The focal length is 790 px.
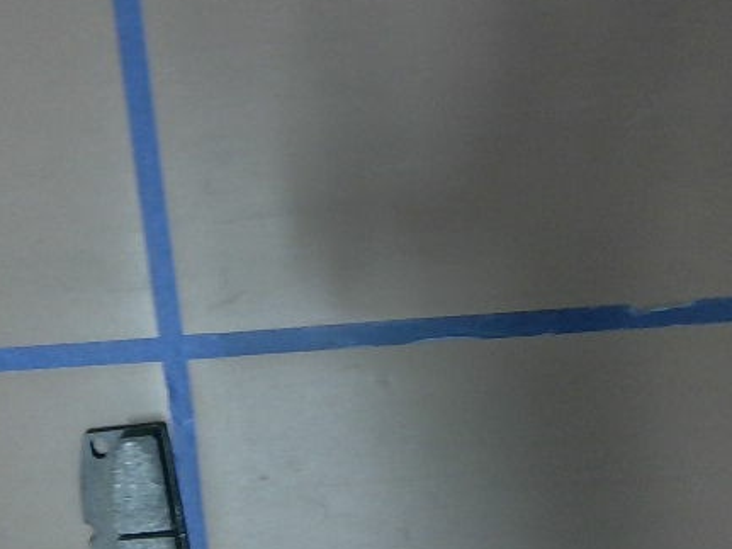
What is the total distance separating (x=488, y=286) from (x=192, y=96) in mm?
131

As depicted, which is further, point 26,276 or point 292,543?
point 292,543

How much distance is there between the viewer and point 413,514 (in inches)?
12.74

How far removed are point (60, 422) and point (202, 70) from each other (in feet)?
0.500

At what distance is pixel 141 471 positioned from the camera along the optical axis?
0.308m

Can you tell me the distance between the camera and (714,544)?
32.7cm

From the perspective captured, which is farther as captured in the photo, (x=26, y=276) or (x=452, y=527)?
(x=452, y=527)

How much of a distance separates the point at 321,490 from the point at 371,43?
176mm

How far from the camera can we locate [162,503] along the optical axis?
1.020ft

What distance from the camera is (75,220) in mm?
297

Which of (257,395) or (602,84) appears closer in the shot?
(602,84)

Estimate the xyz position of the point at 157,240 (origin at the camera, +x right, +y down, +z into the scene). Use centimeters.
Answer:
(-8.0, -1.3, 29.9)

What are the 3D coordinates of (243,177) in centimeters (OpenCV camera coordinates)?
(-4.6, -3.6, 29.4)

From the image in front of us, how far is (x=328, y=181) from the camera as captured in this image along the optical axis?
295mm

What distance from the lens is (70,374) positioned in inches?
12.21

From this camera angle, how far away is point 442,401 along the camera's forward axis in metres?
0.313

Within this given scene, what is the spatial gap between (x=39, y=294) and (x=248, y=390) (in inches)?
3.56

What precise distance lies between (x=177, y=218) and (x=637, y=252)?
0.173m

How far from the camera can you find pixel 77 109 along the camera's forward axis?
289 mm

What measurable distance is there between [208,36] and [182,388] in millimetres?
135

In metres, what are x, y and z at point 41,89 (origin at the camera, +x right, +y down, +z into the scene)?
(-0.119, -0.068, 0.287)
